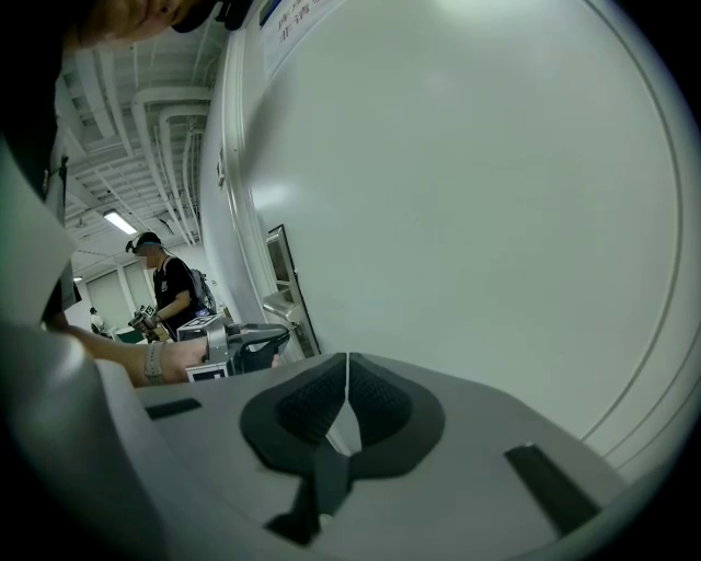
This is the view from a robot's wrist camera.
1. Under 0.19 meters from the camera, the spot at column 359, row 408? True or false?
True.
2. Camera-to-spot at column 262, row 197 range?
Around 0.306 meters.
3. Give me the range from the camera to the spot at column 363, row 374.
Around 0.083 meters.
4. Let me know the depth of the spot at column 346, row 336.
Around 0.248 meters.
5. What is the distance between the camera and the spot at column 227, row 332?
Around 0.233 meters.
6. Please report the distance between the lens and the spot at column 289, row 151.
Around 0.208 meters.
